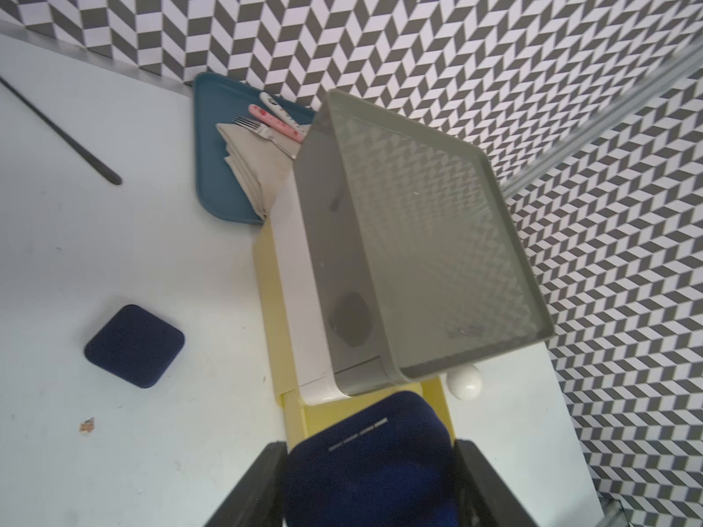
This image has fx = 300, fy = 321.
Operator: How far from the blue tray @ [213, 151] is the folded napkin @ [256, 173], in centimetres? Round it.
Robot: 6 cm
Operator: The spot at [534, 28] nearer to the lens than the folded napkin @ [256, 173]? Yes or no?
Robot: no
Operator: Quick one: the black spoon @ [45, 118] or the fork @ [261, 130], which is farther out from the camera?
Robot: the fork
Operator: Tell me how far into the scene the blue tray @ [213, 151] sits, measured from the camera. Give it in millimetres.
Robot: 394 mm
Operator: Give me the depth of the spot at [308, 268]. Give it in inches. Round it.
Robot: 10 in
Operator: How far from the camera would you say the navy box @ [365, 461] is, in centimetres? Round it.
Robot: 9 cm
